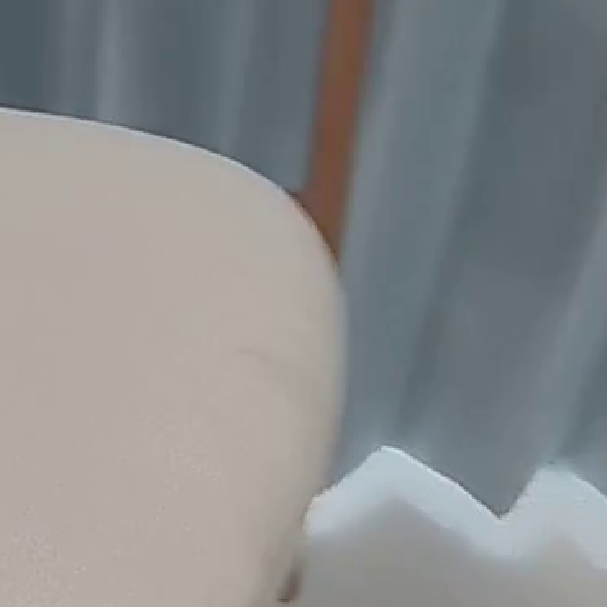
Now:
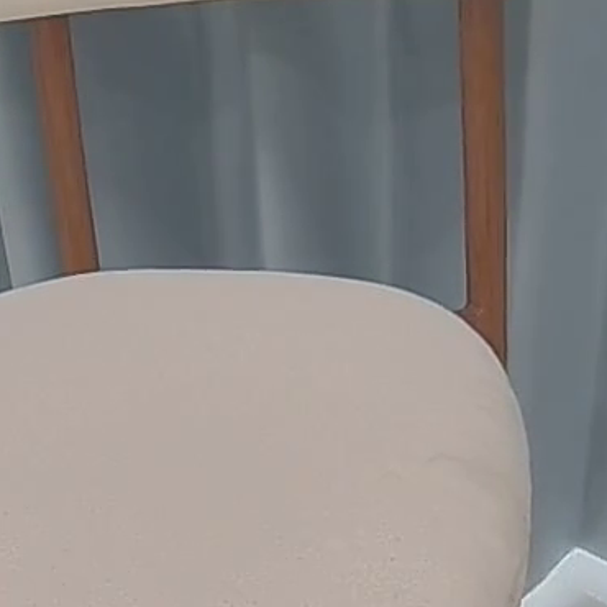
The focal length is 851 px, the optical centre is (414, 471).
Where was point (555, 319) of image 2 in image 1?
[396, 212]
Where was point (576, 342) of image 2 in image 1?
[417, 242]
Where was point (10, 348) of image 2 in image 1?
out of view
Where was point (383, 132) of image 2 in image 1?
out of view
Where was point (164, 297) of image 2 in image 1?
out of view
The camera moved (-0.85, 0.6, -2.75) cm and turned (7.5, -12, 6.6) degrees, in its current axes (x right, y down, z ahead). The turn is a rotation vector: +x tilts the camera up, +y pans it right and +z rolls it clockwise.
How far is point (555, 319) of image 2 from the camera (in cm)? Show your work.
Same point in image 1: (396, 212)
Lens distortion: small
With the camera's turn undone = (396, 212) rotated by (-7.5, 12, -6.6) degrees = (551, 321)
Shift in x = 551 - 555 = -4 px, too small to triangulate
Depth by eye ≈ 74.1 cm
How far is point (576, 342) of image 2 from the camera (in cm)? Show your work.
Same point in image 1: (417, 242)
Lens distortion: small
With the camera's turn undone = (417, 242) rotated by (-7.5, 12, -6.6) degrees = (575, 346)
Shift in y = 346 - 342 = 4 px, too small to triangulate
Depth by eye ≈ 77.6 cm
